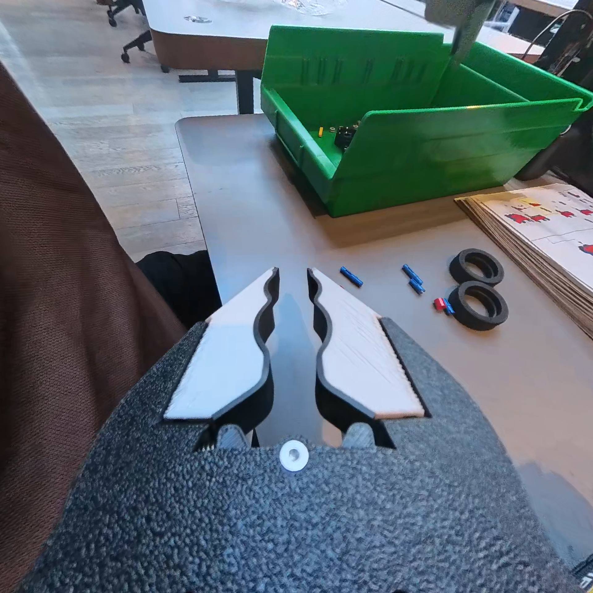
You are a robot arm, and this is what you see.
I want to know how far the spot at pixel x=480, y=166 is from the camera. 27.8 cm
